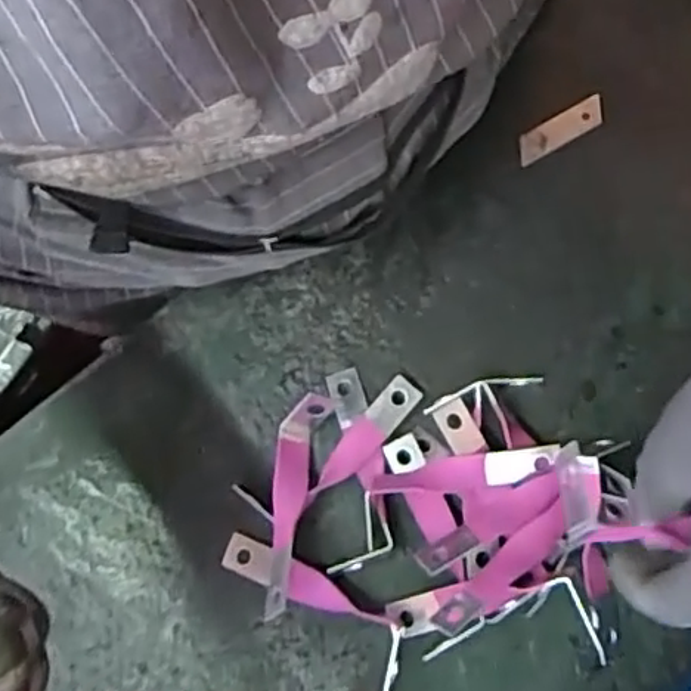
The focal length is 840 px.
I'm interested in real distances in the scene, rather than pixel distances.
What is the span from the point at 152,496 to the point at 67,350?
1.266ft

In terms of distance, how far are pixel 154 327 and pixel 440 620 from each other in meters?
0.231

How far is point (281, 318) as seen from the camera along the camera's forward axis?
1.640ft

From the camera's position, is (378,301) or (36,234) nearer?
(36,234)

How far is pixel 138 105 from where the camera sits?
221 millimetres

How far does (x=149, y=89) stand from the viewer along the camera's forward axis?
0.215m

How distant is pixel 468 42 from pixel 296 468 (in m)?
0.251

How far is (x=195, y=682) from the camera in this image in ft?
1.508

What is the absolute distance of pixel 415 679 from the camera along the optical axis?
1.466ft

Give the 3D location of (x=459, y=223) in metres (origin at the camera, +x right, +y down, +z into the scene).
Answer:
(0.069, -0.074, 0.499)

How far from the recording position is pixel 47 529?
49.3cm

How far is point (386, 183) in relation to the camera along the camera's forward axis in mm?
397

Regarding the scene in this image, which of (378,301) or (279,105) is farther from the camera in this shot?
(378,301)

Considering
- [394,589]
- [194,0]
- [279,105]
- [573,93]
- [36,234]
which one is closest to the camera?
[194,0]

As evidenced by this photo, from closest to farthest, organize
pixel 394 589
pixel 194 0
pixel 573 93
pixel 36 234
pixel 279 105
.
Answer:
pixel 194 0 < pixel 279 105 < pixel 36 234 < pixel 394 589 < pixel 573 93

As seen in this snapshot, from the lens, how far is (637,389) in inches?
18.35

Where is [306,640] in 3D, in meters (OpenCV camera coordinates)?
(-0.020, 0.153, 0.459)

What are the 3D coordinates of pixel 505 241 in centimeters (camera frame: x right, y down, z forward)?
(9.6, -6.3, 49.3)

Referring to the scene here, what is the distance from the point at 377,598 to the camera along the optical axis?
1.492 ft

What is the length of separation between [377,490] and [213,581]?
103 mm

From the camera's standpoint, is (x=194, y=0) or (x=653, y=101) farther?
(x=653, y=101)

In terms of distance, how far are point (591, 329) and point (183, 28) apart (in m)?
0.341

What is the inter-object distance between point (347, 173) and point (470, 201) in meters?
0.146
